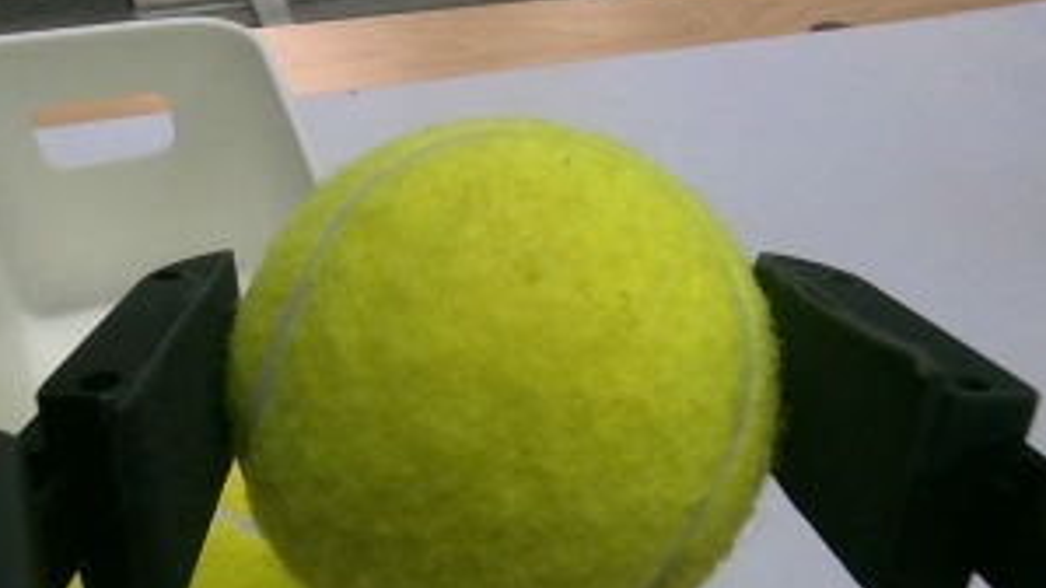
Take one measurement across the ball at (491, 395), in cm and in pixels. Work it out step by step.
Real span ≈ 6.2 cm
Opposite edges: (232, 395), (778, 395)
Span in pixels = 778 - 232 = 546 px
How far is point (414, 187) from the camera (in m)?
0.079
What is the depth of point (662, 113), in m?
0.392
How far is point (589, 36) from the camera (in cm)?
47.6
